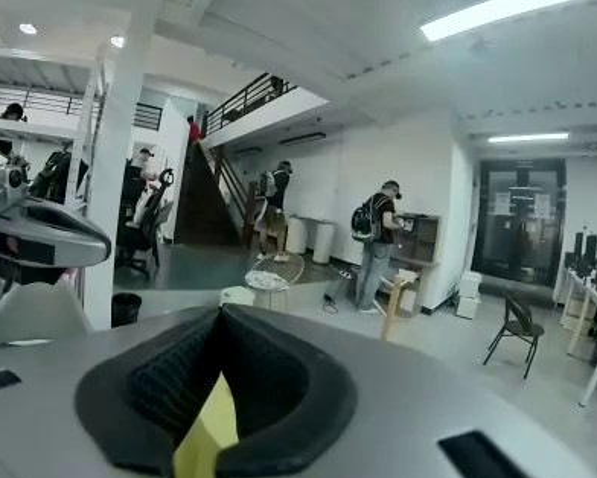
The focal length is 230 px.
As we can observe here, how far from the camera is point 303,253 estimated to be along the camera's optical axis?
4591 mm

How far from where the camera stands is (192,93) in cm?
580.8

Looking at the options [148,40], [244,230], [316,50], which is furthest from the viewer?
[244,230]

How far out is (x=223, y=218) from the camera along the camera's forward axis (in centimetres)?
451.6

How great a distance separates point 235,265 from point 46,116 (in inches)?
260.53

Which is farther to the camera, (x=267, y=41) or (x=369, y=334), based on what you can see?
(x=369, y=334)

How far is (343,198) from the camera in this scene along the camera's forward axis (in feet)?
13.80

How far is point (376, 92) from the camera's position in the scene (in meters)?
2.76

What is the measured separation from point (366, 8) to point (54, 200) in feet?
8.56

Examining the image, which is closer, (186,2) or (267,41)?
(186,2)

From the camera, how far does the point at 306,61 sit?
2.13m

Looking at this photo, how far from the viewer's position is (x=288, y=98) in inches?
129.11

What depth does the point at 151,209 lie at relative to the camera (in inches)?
71.63

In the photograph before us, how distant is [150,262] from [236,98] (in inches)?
203.48

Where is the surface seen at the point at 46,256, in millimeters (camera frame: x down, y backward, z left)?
(27, -115, 195)

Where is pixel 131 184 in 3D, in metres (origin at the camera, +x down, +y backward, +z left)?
(-0.603, -2.246, 2.016)

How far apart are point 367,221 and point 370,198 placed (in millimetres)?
314

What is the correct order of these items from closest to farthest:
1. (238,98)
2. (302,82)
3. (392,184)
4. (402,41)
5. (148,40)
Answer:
(148,40)
(402,41)
(302,82)
(392,184)
(238,98)

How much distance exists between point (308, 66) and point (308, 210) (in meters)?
2.95

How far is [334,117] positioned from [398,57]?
6.184 feet

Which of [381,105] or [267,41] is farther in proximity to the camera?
[381,105]

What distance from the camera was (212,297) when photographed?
6.959 feet

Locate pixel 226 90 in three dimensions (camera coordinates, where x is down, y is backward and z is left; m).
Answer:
(-4.777, -6.114, 2.128)
